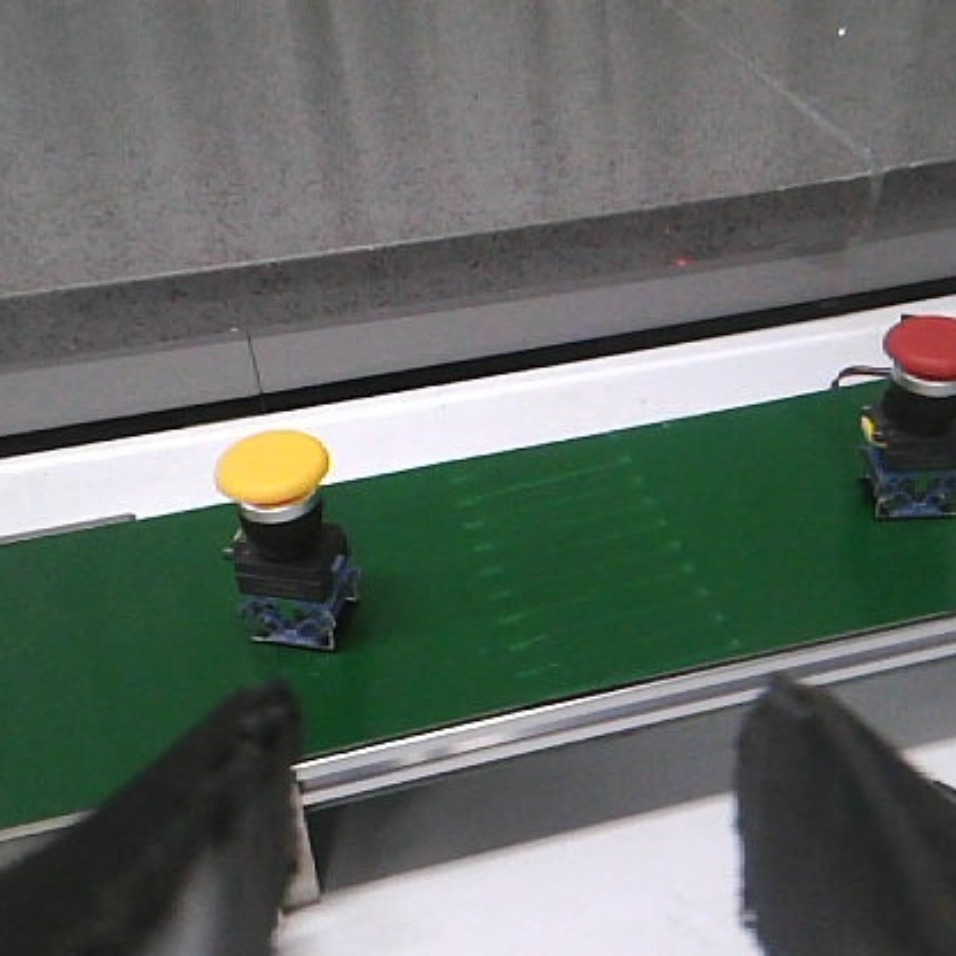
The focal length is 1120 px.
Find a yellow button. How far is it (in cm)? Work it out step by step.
Position in the image: (270, 469)
Opposite edges: (217, 468), (327, 468)
Size in pixels = 327 − 217 = 110 px
Physical size ≈ 3.7 cm
Distance from the camera = focal length × physical size ÷ size in pixels = 1120 × 3.7 ÷ 110 = 37.7 cm
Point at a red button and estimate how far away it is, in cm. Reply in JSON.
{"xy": [938, 345], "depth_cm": 42.3}
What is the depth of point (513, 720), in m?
0.383
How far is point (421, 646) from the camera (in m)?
0.409
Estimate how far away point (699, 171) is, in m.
0.670
